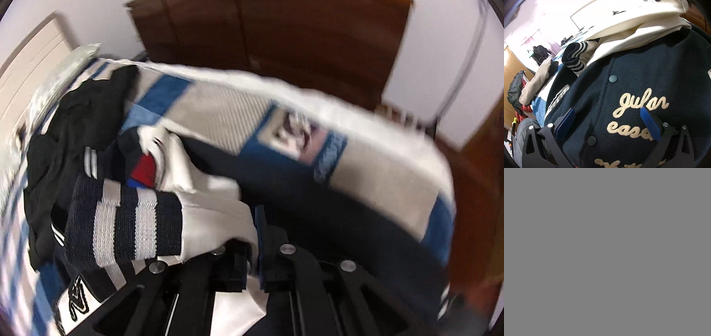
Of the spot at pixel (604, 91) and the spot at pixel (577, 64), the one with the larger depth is the spot at pixel (577, 64).
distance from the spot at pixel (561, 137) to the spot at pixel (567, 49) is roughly 0.210 m
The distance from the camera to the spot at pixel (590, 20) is 1.268 m.
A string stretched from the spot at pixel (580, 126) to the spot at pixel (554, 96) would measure 0.144 m.
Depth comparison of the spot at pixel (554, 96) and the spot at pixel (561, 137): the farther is the spot at pixel (554, 96).
